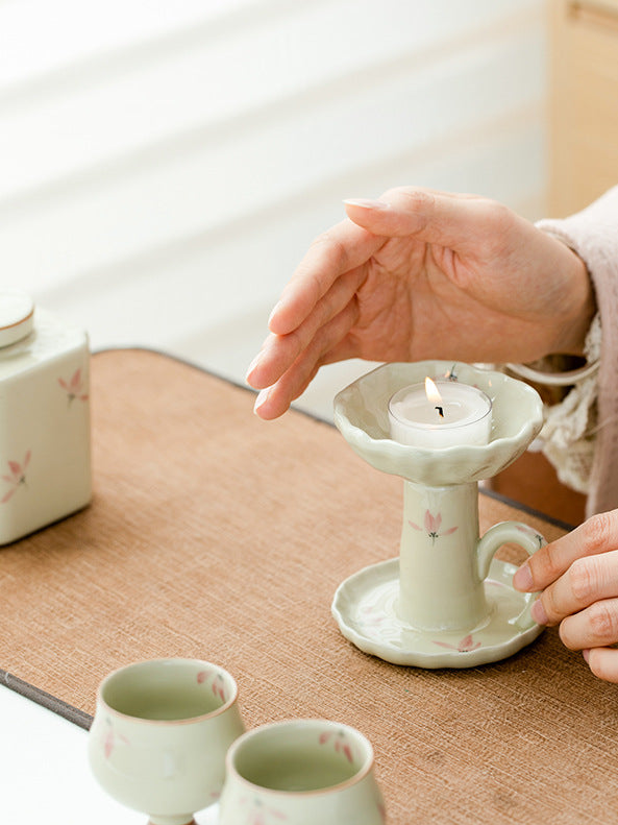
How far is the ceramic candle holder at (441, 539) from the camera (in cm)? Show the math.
Endpoints: (438, 362), (438, 668)
Real size ≈ 11.8 cm
Apparent size = 668 − 362 = 306 px
Focal length ≈ 2910 px
Distance from the camera = focal length × real size / apparent size = 2910 × 11.8 / 306 = 112.2 cm
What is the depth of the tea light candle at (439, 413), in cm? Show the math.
Endpoints: (388, 413), (491, 413)
Real size ≈ 3.9 cm
Apparent size = 491 − 388 = 103 px
Distance from the camera = focal length × real size / apparent size = 2910 × 3.9 / 103 = 110.2 cm
